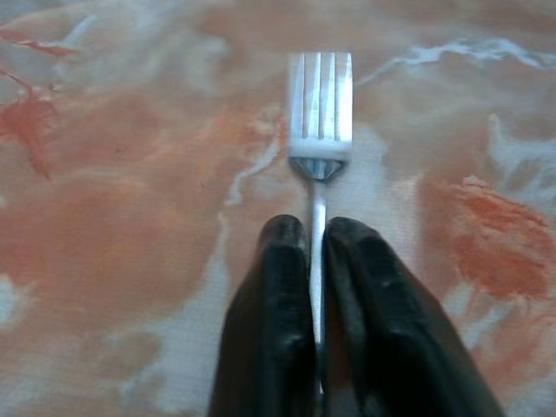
How far from the camera would you say the silver metal fork @ x=320, y=113 is (millimeters)? 132 mm
Is distance camera to pixel x=47, y=365 smaller than 40 mm? no
Along the viewing direction, how far away is pixel x=112, y=368 (millimeters)? 90 mm
How far is pixel x=228, y=259 from me, looking through this camera (millimeters)? 105 mm
What depth does the camera see pixel x=22, y=118 at (millimeters)? 137 mm
Length of the straight line joining the silver metal fork @ x=320, y=113 and pixel x=526, y=136 (millimeters)? 76 mm
whats closer to the camera pixel x=506, y=229 or pixel x=56, y=147 pixel x=506, y=229
